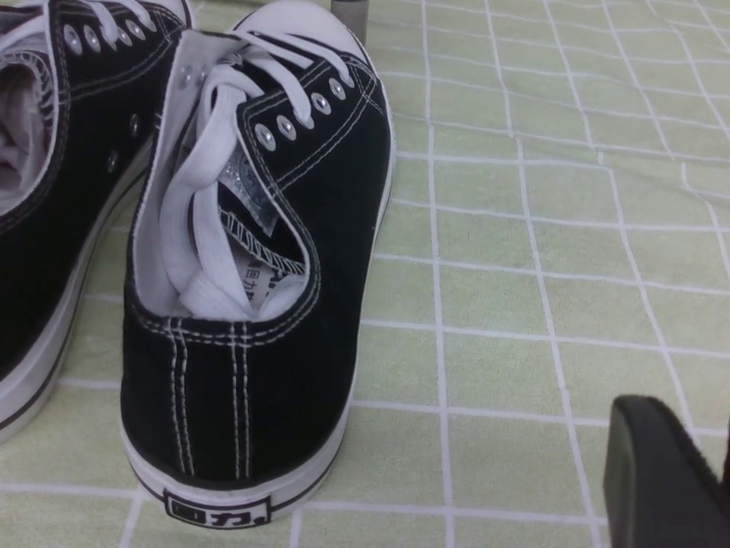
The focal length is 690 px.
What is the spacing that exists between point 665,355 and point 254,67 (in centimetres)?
20.3

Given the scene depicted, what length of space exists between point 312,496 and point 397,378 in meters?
0.056

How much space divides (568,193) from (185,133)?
204 mm

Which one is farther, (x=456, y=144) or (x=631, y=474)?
(x=456, y=144)

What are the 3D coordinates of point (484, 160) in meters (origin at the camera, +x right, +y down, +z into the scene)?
(0.064, -0.061, 0.370)

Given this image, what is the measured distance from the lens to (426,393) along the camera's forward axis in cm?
25.5

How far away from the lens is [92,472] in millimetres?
222

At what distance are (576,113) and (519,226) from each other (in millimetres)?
127

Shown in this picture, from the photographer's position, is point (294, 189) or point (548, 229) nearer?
point (294, 189)

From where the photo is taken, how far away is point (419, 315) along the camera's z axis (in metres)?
0.284

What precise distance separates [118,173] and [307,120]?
2.99 inches

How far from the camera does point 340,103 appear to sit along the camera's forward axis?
0.992 feet

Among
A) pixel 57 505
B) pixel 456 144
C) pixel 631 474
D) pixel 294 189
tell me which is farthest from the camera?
pixel 456 144

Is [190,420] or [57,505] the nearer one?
[190,420]

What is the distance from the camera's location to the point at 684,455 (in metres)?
0.088

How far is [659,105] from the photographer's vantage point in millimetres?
440

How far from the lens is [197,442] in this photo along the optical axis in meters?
0.180

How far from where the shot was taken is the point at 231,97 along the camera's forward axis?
24.1 centimetres

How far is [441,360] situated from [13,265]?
147 mm

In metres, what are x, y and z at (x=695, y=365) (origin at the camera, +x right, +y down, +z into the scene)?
(0.137, 0.038, 0.280)

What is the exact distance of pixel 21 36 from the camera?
9.80 inches

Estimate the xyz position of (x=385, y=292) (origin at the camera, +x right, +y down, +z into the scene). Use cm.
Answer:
(0.9, 0.8, 29.2)

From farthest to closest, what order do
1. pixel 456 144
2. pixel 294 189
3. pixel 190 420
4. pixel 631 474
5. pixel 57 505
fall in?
pixel 456 144, pixel 294 189, pixel 57 505, pixel 190 420, pixel 631 474
